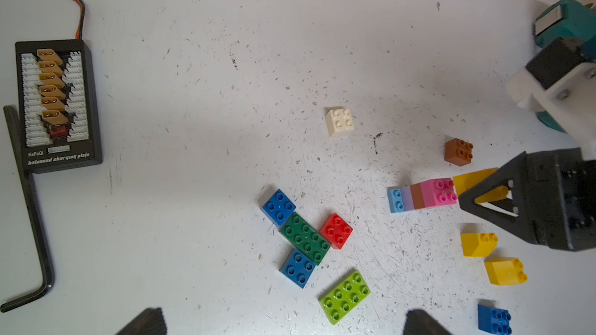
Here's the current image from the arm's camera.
- If you cropped inward from the right edge of this photo, which would be cut off first, the hex key located at (33,295) or the dark green long brick located at (302,234)?
- the dark green long brick
- To crop this photo so the blue square located at (493,318) stays in but the red square located at (336,230) is cut off, which side should I trim from, right or left?
- left
- Excluding the object nearer the left edge of the view, which one remains, the blue square located at (493,318) or the hex key located at (33,295)?
- the blue square
- If a tool sits on the right side of the red square located at (336,230) in the camera's view and pushes it sideways, will the red square located at (336,230) move away from the gripper?
- no
- Reading the image line by line, starting at the top like a page of text, which of the red square located at (336,230) or the hex key located at (33,295) comes earlier?
- the red square
- Calling sorted(objects, key=lambda o: o.y) on pixel coordinates with y pointing down, which is first, the hex key located at (33,295) or the dark green long brick located at (302,234)?
- the dark green long brick
